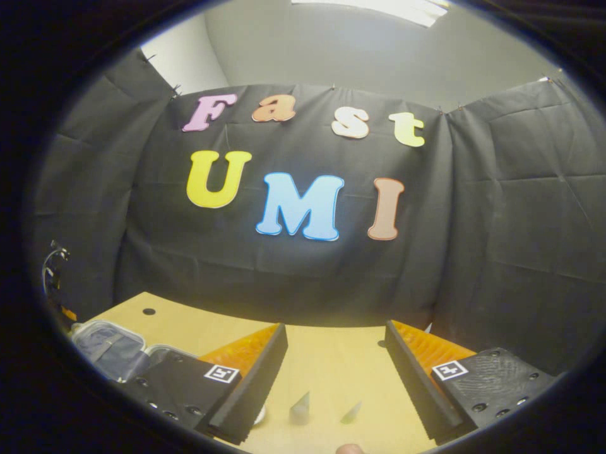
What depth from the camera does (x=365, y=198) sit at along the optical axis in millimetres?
794

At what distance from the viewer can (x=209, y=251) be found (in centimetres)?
81.0

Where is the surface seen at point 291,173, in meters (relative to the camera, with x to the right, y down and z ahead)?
(-0.051, -0.252, 0.810)

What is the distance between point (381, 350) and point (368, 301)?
0.295 m

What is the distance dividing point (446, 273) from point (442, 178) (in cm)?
52.1

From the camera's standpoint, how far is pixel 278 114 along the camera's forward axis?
2.695 ft

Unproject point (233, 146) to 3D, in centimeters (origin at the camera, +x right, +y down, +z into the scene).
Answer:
(-34.0, -42.1, 82.5)

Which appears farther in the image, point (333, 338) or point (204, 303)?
point (204, 303)

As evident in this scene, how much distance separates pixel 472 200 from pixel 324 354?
3.014 ft

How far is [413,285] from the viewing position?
0.770 meters

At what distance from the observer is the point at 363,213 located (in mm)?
793

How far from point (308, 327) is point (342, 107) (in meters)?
1.129

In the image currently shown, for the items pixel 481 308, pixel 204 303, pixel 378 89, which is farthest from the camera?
pixel 378 89

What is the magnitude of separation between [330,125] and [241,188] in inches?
20.21

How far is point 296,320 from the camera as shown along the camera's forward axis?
79.0 centimetres

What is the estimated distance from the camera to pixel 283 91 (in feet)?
2.720

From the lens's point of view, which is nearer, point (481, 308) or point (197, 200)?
point (481, 308)

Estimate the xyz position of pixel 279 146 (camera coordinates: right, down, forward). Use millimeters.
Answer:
(-113, -401, 816)

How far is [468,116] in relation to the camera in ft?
2.076

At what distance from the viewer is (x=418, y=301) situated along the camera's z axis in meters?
0.759

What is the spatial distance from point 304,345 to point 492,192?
997mm

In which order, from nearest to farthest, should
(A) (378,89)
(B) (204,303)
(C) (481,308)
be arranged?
1. (C) (481,308)
2. (B) (204,303)
3. (A) (378,89)
